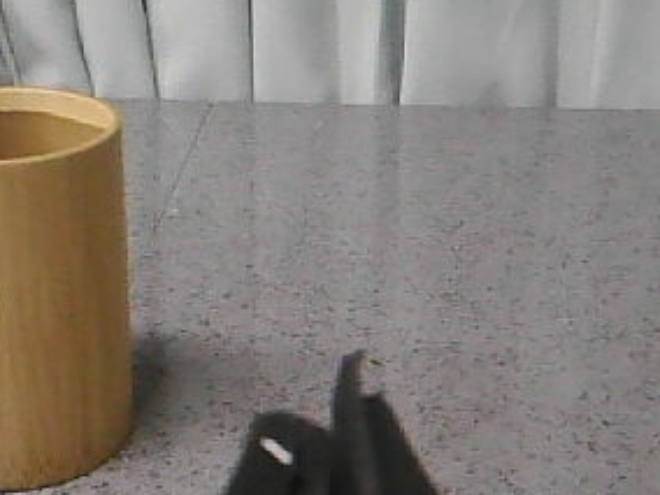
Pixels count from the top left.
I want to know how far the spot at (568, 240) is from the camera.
63 cm
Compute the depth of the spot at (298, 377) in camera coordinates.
50 cm
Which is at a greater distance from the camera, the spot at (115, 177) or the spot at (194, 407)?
the spot at (194, 407)
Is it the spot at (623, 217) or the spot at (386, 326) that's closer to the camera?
the spot at (386, 326)
